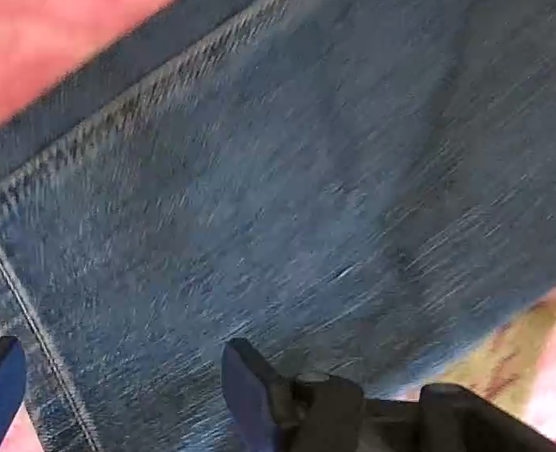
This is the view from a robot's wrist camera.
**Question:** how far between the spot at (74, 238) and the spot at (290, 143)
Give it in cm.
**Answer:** 8.6

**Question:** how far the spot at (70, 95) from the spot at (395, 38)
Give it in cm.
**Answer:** 12.7

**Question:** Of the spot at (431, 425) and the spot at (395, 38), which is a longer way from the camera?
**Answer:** spot at (395, 38)

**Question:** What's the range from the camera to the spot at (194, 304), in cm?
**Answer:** 20.8

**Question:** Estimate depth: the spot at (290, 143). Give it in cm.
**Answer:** 21.3

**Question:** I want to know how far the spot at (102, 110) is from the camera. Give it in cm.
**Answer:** 21.5

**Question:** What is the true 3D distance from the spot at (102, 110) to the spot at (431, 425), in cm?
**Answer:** 17.3

